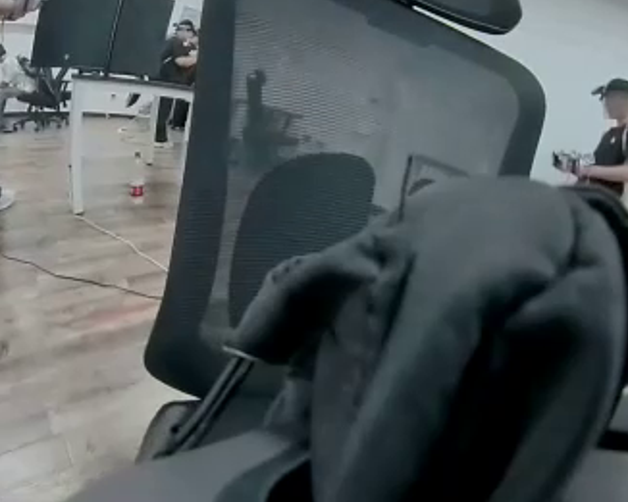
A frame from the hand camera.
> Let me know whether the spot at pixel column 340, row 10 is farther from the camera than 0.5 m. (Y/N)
N
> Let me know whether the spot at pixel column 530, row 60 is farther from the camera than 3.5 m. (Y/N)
N
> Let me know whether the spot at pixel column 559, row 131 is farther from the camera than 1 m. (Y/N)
Y
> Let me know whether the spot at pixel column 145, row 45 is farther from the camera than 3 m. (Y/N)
N
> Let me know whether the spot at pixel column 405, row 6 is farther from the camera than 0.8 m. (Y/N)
N
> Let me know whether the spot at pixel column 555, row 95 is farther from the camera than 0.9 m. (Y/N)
Y
